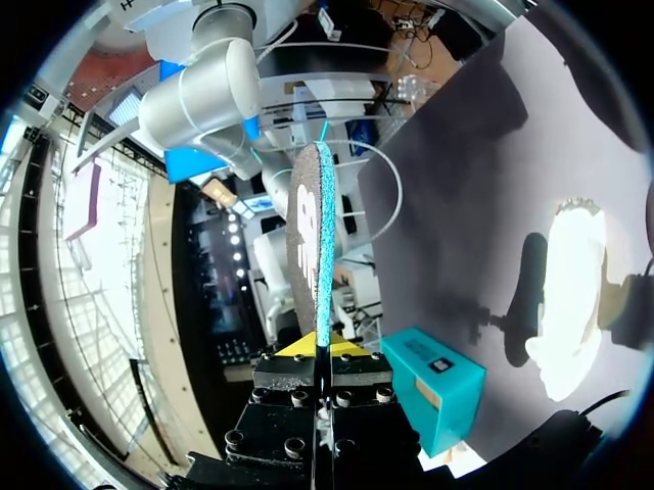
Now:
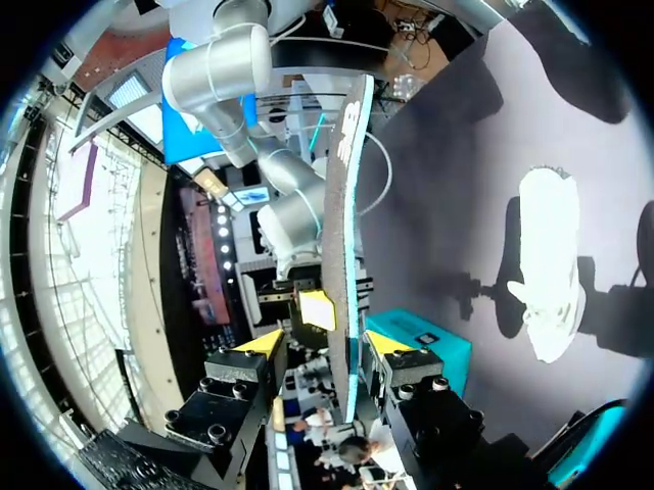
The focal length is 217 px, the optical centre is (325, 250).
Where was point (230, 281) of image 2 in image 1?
[243, 288]
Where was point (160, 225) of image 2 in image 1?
[171, 235]
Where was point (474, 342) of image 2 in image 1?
[489, 369]
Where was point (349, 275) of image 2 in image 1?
moved
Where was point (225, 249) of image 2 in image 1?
[237, 257]
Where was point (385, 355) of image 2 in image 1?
on the gripper
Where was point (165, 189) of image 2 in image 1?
[174, 200]
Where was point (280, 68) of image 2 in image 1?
[278, 77]
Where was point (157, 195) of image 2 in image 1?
[167, 206]
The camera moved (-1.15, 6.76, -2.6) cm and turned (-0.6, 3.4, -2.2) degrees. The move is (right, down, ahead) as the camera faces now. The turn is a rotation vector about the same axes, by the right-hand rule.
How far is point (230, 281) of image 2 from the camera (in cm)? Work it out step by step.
Same point in image 1: (243, 288)
Lens distortion: too large to triangulate
Depth by eye ~ 557.9 cm
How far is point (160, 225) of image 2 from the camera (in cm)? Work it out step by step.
Same point in image 1: (171, 235)
Lens distortion: too large to triangulate
Depth by eye ~ 442.2 cm
